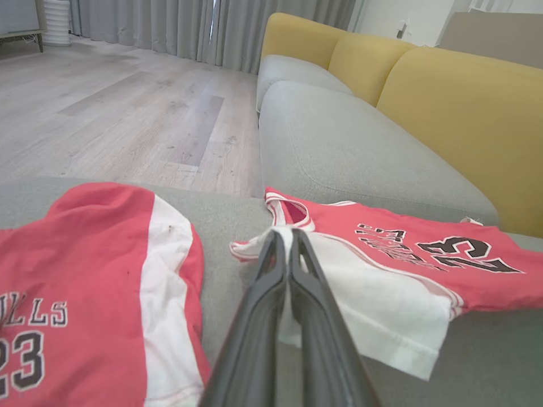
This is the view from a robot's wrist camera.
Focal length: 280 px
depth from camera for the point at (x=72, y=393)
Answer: About 14.4 centimeters
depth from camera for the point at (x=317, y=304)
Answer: About 7.1 centimeters
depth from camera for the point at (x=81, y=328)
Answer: About 17.0 centimeters
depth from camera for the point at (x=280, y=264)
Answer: About 8.4 centimeters
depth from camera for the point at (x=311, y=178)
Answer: About 59.1 centimeters
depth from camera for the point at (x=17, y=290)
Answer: About 17.3 centimeters
